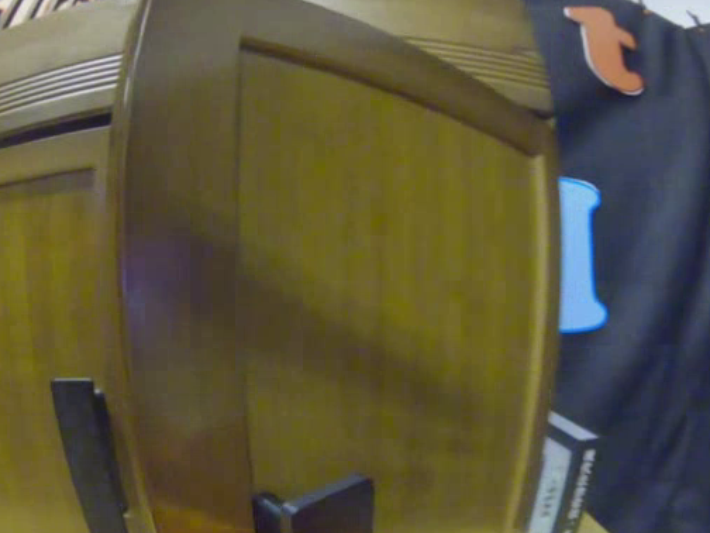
1. Tell me how far it is between the spot at pixel column 486, row 215 and the spot at pixel column 37, row 325. I need it in centimeters. A rough figure will do.
Somewhere around 17 centimetres.
2. So how far is the spot at pixel column 651, row 403 from the spot at pixel column 233, row 58 in centimeters? A rough figure will do.
Close to 90 centimetres.
3. If I'm looking through this camera, how far away is the spot at pixel column 37, row 325 in centimeters? A rough figure will do.
About 14 centimetres.
4. i need the depth for the spot at pixel column 393, row 312
I need it in centimeters. A rough figure will do.
It's 14 centimetres away.
5. Measure the spot at pixel column 417, row 131 to the spot at pixel column 393, row 312, straight line. I need it in centimeters. A rough figure will do.
It comes to 7 centimetres.
6. Where along the depth axis is the spot at pixel column 417, row 131, counting from the camera in centimeters? A rough figure will do.
15 centimetres, roughly.
7. Which is closer: the spot at pixel column 671, row 360, the spot at pixel column 233, row 58?
Closer: the spot at pixel column 233, row 58
